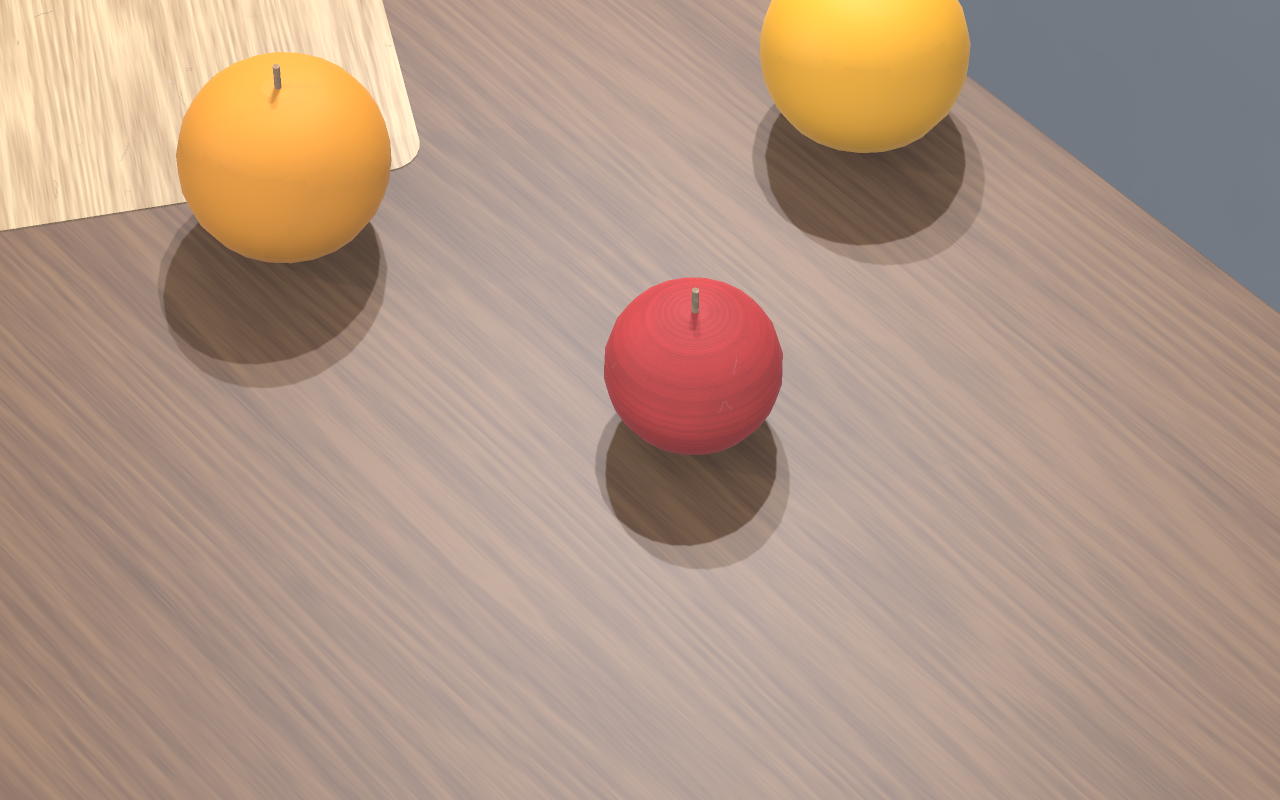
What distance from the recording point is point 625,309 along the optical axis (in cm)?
133.8

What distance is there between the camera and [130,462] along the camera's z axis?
1.349 metres

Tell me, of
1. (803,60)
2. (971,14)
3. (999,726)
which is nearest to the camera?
(999,726)

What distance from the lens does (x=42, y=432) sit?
1357 millimetres

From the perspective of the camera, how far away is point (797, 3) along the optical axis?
1411 mm

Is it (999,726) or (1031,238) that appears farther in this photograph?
(1031,238)

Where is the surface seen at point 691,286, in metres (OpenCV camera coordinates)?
(0.018, -0.039, 1.330)

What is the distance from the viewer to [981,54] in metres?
2.042

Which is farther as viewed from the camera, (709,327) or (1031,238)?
(1031,238)

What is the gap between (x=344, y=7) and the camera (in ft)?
4.915

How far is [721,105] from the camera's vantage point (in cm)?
146.5

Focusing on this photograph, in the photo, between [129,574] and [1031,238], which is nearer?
[129,574]

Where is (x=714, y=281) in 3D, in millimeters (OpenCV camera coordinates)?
(26, -41, 1336)

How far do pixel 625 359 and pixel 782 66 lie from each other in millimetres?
152

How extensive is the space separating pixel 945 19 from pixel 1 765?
17.08 inches

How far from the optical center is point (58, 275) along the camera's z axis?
140.6 cm

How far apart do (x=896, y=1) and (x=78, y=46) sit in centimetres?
31.7

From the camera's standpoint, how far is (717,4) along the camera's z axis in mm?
1501

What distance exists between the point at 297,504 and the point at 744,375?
16.1cm

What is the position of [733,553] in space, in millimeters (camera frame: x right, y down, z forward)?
(32, 52, 1324)

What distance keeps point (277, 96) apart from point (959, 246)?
255 mm

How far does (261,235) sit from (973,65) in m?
0.758

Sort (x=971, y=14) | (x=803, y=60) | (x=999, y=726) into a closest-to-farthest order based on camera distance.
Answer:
1. (x=999, y=726)
2. (x=803, y=60)
3. (x=971, y=14)
